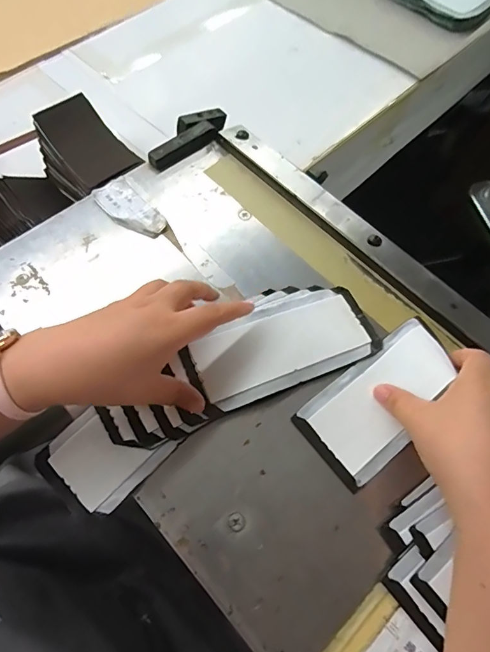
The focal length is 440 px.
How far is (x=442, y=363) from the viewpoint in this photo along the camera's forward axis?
14.38 inches

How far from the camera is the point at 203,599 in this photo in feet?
1.40

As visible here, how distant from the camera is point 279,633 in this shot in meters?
0.29

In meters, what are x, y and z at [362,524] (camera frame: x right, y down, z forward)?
(0.083, 0.141, 0.317)

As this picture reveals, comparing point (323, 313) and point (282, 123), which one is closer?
point (323, 313)

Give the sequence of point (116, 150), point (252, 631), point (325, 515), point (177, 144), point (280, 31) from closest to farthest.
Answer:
point (252, 631), point (325, 515), point (177, 144), point (116, 150), point (280, 31)

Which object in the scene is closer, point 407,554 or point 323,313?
point 407,554

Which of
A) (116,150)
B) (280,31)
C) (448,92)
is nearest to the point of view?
(116,150)

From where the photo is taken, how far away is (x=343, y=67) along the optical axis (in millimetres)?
755

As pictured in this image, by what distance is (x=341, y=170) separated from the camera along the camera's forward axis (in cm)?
73.1

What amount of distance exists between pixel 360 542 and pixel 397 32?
2.832ft

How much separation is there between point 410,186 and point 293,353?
103.4 centimetres

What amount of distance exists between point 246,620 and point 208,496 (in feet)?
0.26

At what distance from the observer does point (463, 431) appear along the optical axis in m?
0.27

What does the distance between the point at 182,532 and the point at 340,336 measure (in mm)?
197

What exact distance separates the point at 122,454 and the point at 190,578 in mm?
194

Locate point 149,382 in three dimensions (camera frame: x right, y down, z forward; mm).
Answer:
(-66, 39, 297)

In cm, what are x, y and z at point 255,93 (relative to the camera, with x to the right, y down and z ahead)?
(1.7, -40.8, 76.6)

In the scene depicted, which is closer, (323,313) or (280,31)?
(323,313)

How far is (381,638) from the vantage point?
0.29 meters

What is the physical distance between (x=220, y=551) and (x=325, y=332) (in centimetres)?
18.8

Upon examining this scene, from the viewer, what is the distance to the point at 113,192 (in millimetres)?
425

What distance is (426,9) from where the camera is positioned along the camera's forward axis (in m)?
0.79
